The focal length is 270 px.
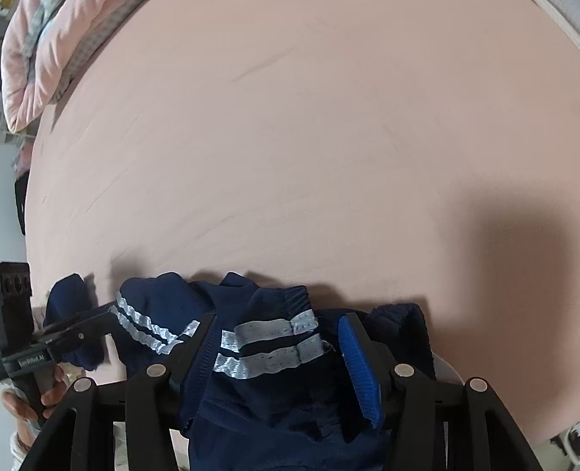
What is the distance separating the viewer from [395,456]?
0.150 feet

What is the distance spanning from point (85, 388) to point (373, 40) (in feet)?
0.90

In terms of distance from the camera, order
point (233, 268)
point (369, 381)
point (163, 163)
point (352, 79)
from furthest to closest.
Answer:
point (163, 163) > point (233, 268) > point (352, 79) > point (369, 381)

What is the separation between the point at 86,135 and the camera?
40.9 cm

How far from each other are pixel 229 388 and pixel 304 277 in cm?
9.2

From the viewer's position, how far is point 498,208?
0.414 feet

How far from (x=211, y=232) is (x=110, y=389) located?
0.540 feet

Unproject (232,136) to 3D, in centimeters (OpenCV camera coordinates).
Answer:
(-4.9, -8.7, 21.7)

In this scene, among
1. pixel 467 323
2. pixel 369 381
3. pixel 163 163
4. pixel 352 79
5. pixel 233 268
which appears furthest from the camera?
pixel 163 163

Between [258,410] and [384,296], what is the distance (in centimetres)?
10.8

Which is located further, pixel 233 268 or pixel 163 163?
pixel 163 163

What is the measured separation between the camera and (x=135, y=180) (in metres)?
0.29

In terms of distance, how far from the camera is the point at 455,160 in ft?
0.46

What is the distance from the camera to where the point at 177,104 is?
259 millimetres

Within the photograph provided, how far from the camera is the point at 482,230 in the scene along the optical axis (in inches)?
5.17

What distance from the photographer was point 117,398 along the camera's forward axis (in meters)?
0.06

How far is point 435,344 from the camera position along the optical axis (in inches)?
5.50

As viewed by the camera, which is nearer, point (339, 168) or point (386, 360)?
point (386, 360)

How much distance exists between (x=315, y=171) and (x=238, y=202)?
6.8cm

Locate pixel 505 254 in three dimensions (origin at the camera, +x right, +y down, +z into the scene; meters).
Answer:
(0.133, 0.009, 0.123)

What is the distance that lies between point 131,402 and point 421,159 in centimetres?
19.0

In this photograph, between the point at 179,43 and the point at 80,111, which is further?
the point at 80,111

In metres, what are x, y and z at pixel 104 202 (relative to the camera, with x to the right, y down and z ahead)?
(-0.279, -0.054, 0.330)
